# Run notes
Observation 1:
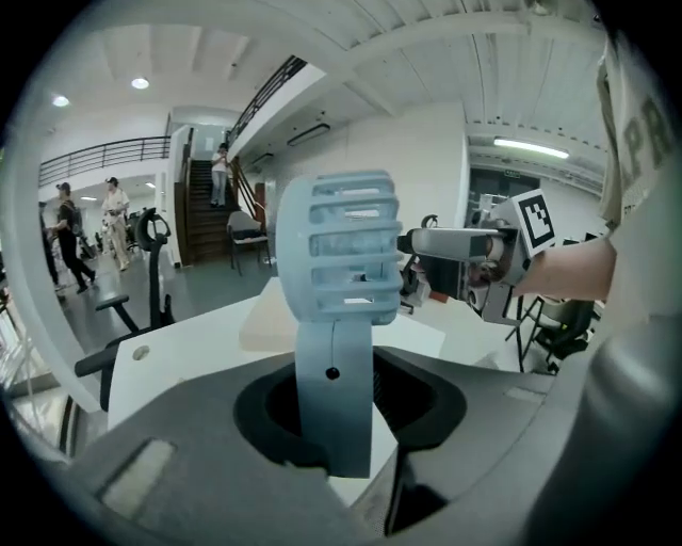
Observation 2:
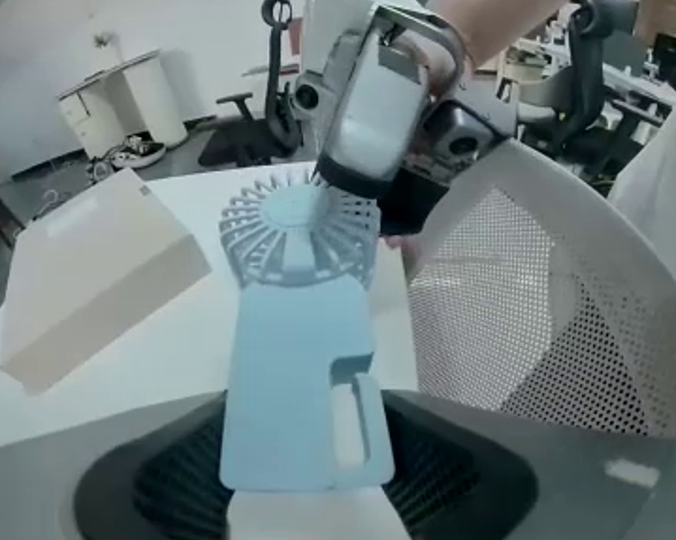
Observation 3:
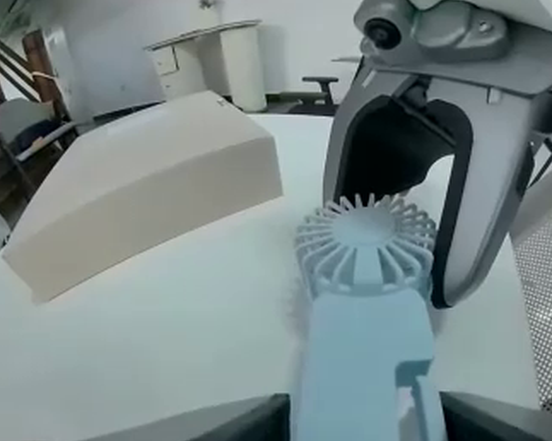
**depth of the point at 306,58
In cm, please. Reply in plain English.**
Roughly 216 cm.

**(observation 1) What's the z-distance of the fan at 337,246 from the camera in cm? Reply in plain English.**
Looks like 8 cm.

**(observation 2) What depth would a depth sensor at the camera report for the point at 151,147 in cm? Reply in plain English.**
Maybe 178 cm.

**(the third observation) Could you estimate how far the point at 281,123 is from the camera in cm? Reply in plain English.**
The depth is 43 cm.

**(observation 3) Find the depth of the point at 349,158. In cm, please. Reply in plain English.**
I'd estimate 15 cm.

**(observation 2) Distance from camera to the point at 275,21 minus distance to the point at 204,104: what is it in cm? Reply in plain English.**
-106 cm, approximately.

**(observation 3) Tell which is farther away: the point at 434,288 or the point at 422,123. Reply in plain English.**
That would be the point at 422,123.

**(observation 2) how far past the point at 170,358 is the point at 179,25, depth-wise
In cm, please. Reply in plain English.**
That's about 130 cm.

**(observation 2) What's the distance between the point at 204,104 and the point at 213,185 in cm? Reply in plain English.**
I get 226 cm.

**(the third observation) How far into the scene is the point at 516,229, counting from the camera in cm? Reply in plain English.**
I'd say 18 cm.

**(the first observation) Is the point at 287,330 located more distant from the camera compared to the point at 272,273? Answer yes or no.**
No

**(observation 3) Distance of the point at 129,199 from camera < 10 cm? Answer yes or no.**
No

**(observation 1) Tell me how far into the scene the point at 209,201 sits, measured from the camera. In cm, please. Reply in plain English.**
Roughly 296 cm from the viewpoint.

